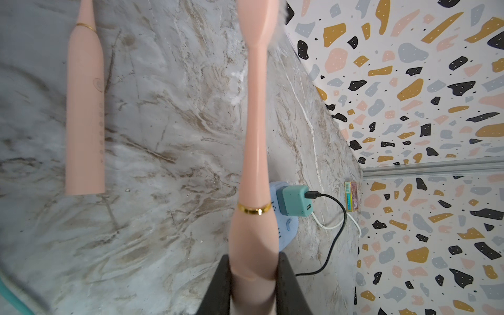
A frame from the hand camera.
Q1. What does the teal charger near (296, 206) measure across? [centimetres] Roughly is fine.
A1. roughly 5 centimetres

